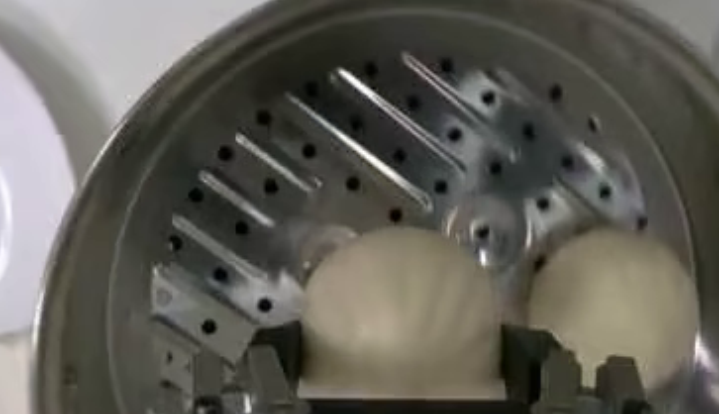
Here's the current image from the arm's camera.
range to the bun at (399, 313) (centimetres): 21.9
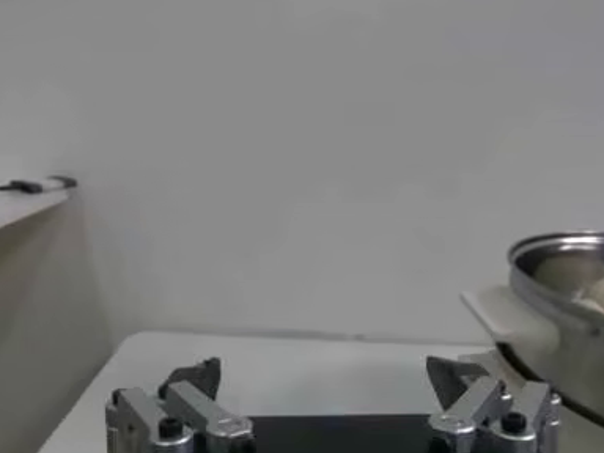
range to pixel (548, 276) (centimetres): 50.2
